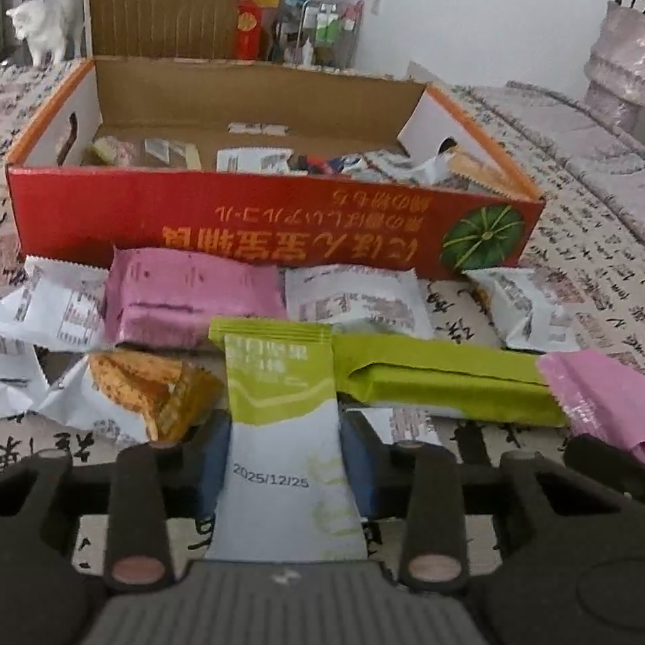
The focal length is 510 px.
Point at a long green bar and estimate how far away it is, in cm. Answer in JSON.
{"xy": [441, 379], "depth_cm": 22.2}
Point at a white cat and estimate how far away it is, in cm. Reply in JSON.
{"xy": [49, 21], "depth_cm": 235.3}
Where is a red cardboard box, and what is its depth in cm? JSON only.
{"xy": [270, 223], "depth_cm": 28.2}
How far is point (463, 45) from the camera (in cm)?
126.8
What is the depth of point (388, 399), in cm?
22.4
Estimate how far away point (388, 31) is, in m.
1.693
